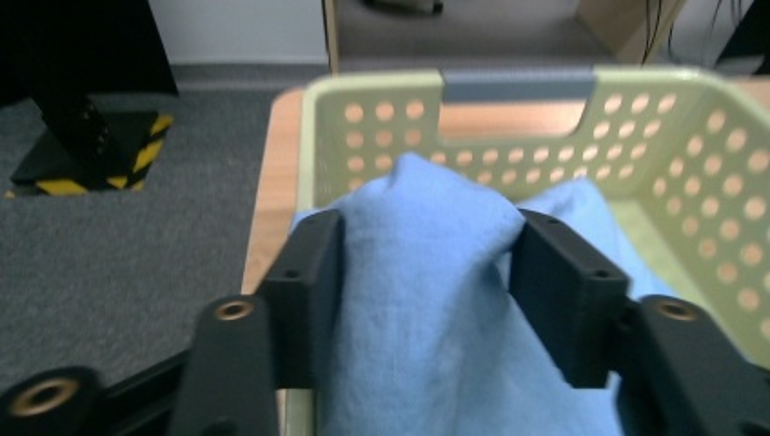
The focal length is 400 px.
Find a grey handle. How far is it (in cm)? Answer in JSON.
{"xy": [518, 84], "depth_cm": 19.3}
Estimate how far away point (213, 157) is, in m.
1.184
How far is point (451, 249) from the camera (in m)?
0.089
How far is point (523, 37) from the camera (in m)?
1.712
